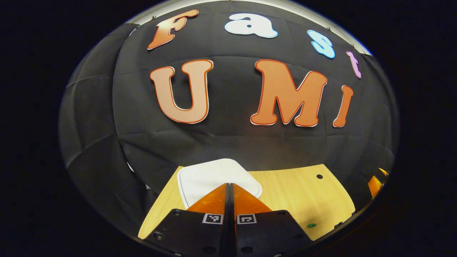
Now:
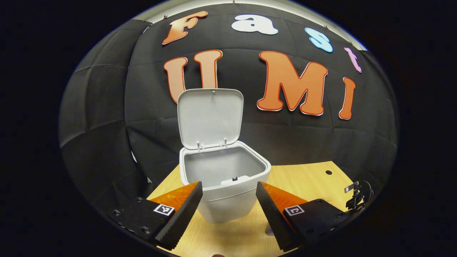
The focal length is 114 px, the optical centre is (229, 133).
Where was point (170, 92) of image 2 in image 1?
[159, 104]
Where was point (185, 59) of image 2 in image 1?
[172, 69]
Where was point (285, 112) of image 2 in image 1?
[279, 125]
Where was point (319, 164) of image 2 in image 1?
[311, 168]
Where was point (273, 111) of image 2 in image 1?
[266, 125]
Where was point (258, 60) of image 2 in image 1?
[253, 71]
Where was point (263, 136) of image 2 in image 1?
[255, 147]
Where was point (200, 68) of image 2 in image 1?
[188, 80]
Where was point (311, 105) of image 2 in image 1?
[306, 117]
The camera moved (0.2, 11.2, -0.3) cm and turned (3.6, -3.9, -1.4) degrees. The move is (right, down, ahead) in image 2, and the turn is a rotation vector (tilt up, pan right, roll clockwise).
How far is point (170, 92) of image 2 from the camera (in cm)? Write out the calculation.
Match in image 1: (159, 104)
Lens distortion: too large to triangulate
Estimated depth ~ 52.5 cm
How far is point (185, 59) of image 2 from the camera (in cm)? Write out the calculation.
Match in image 1: (172, 69)
Lens distortion: too large to triangulate
Estimated depth ~ 43.9 cm
